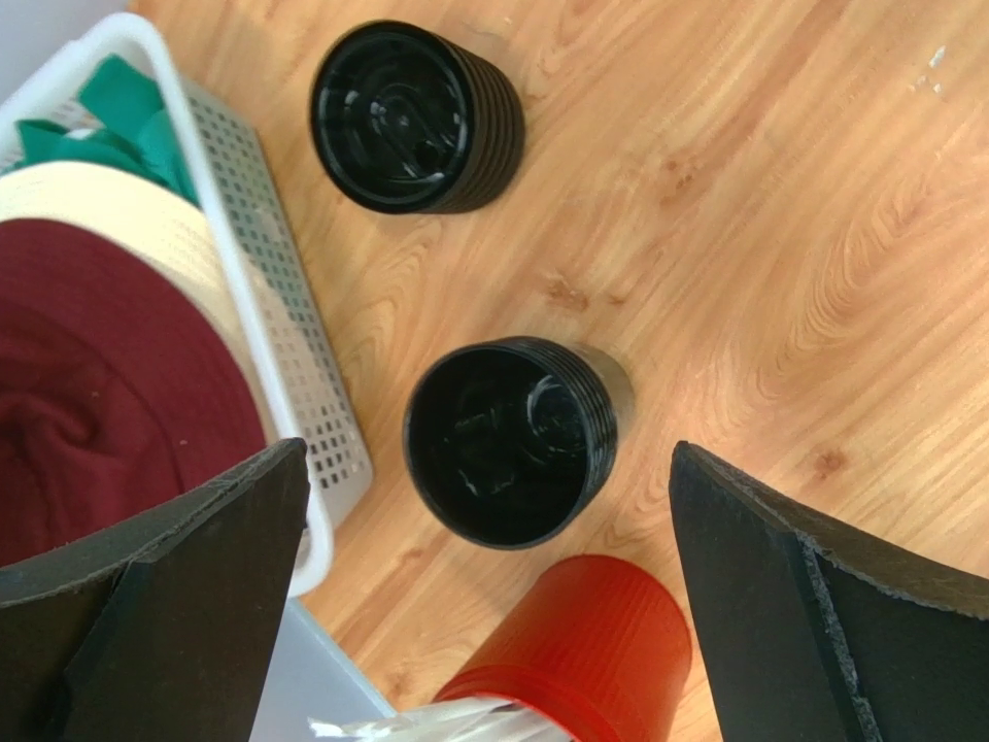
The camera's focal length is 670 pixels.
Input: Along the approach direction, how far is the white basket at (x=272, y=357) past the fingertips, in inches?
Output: Close to 6.3 inches.
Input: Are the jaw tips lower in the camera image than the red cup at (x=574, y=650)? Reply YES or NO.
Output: NO.
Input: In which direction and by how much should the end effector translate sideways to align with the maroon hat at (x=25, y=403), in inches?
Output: For the maroon hat at (x=25, y=403): 8.5 inches to the left.
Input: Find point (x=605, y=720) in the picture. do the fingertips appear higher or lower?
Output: In the picture, the fingertips appear higher than point (x=605, y=720).
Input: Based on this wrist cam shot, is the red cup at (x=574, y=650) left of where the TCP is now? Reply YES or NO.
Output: NO
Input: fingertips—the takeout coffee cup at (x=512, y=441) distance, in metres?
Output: Looks like 0.204 metres.
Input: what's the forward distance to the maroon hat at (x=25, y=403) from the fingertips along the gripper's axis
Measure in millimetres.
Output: 104 millimetres from the fingertips.
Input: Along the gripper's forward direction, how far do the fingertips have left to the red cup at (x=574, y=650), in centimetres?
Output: 2.0 centimetres ahead.
